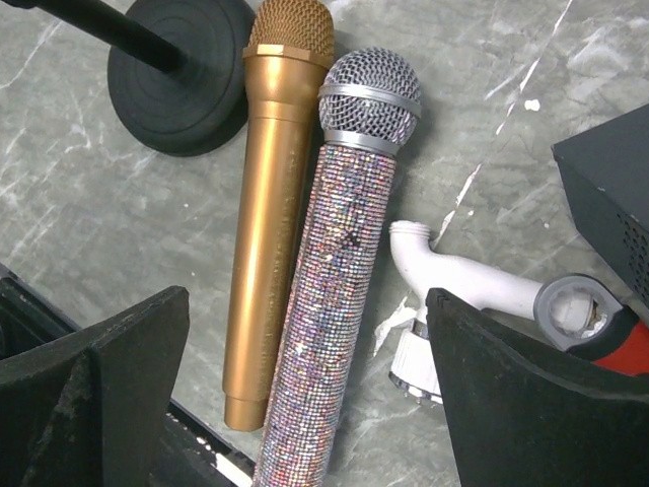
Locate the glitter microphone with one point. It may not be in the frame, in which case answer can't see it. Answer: (x=336, y=274)
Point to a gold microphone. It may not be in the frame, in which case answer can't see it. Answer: (x=274, y=171)
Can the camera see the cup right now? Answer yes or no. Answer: No.
